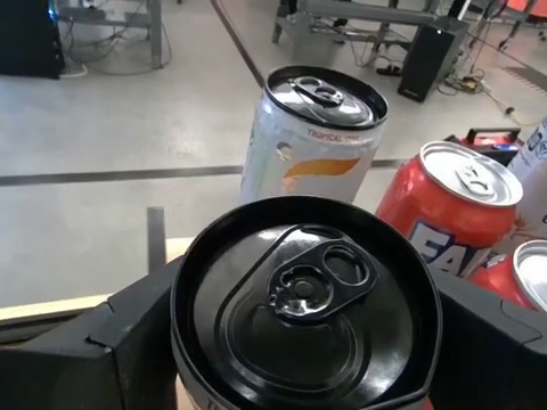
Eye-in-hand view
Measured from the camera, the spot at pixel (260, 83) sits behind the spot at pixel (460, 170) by 270.2 cm.
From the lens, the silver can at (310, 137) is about 14.2 cm away.
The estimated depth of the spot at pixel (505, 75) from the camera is 414.3 cm.
